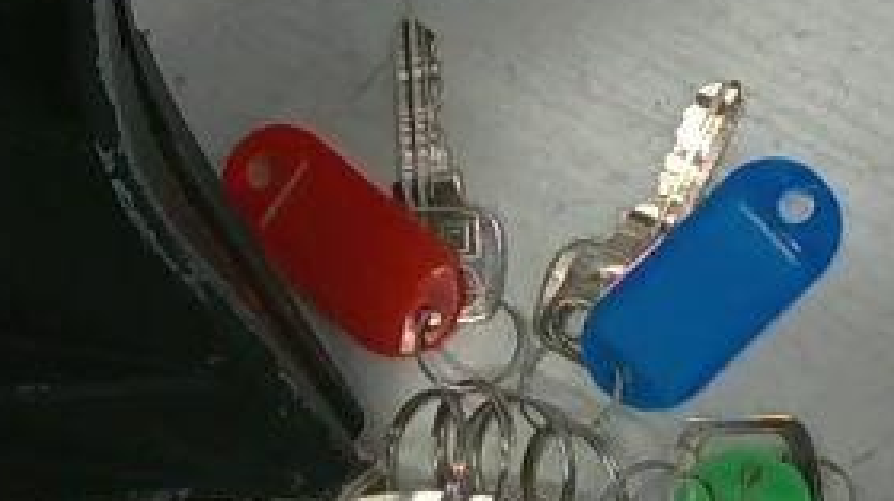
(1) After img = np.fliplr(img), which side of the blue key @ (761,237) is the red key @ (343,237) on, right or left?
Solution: right
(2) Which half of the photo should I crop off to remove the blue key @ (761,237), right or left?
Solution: right
